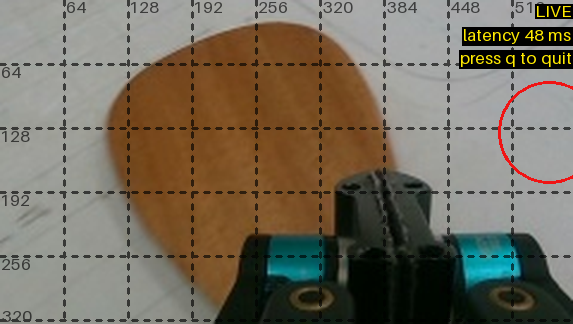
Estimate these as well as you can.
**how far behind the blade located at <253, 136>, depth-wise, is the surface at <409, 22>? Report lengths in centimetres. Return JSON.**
{"result_cm": 2.6}

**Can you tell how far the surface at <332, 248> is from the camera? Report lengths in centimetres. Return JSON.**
{"result_cm": 8.3}

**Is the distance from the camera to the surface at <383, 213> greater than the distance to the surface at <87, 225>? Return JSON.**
{"result": false}

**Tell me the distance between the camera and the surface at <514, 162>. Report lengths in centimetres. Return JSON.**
{"result_cm": 13.3}

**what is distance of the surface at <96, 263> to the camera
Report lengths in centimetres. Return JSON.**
{"result_cm": 13.4}

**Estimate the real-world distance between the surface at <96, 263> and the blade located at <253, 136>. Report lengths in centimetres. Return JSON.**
{"result_cm": 5.3}

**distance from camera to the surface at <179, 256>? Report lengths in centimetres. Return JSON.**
{"result_cm": 12.8}

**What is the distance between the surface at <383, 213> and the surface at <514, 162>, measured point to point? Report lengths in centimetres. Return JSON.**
{"result_cm": 6.6}

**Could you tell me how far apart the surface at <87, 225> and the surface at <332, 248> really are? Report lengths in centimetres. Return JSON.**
{"result_cm": 8.4}

